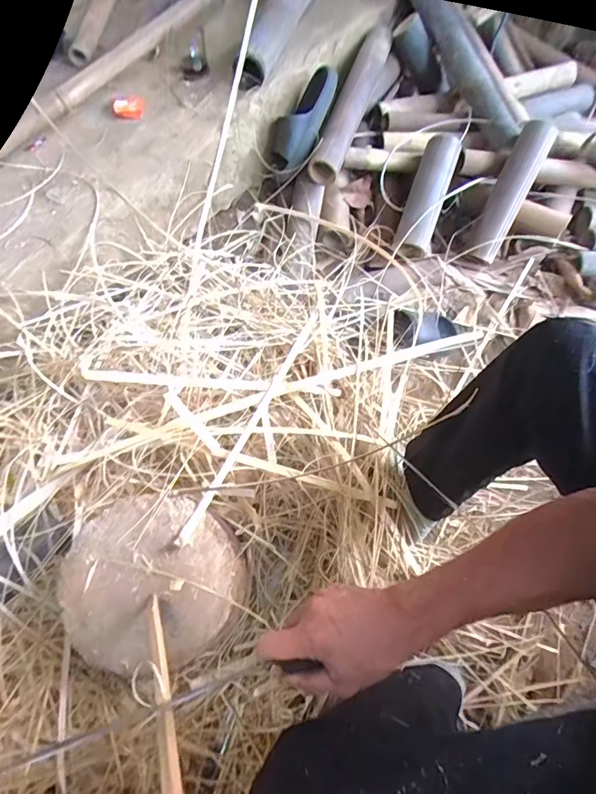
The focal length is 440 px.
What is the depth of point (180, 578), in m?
0.616
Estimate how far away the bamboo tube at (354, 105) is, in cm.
103.8
